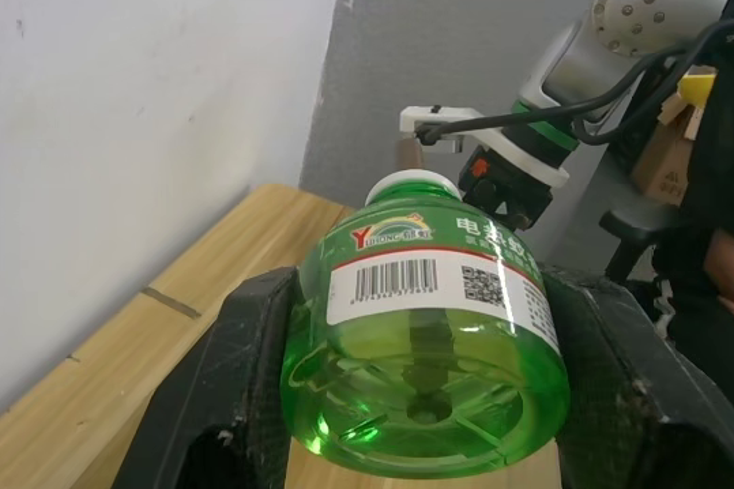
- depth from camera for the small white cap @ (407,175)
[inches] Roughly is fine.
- It's about 4 inches away.
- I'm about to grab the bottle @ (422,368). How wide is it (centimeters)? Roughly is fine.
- It measures about 4 centimeters.
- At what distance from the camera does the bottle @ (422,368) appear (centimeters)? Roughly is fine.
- Maybe 7 centimeters.
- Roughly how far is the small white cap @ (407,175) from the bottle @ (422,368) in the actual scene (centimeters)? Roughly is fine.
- Roughly 5 centimeters in a straight line.
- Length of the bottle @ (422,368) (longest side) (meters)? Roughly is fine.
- It measures roughly 0.06 meters.
